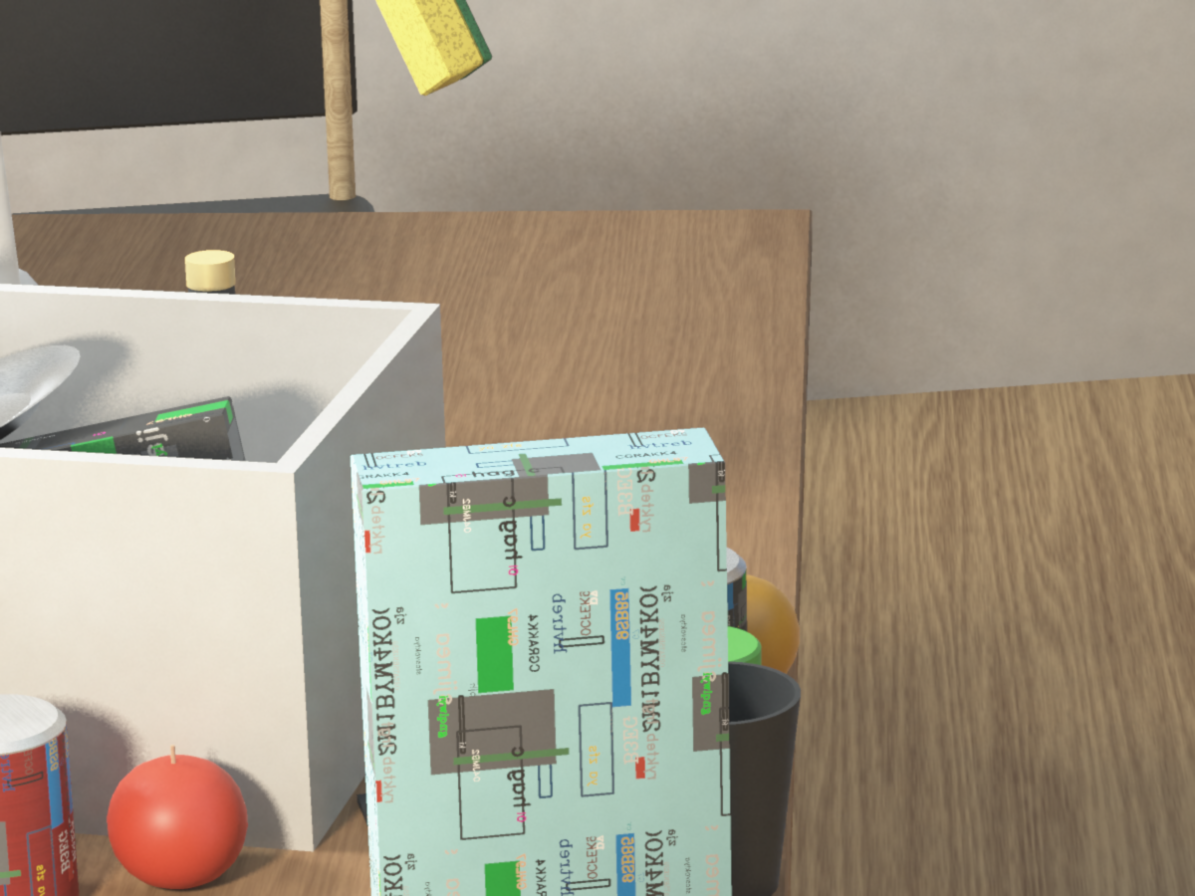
* **measured distance the spot at pixel (347, 33) to the spot at pixel (247, 576) (metres):** 2.09
* **the spot at pixel (347, 33) depth (from camera) (metres):** 4.17
* **the spot at pixel (1042, 289) distance from the spot at pixel (209, 373) (metres):** 2.69
* **the spot at pixel (959, 699) vs the spot at pixel (422, 293) nearer:** spot at pixel (422, 293)
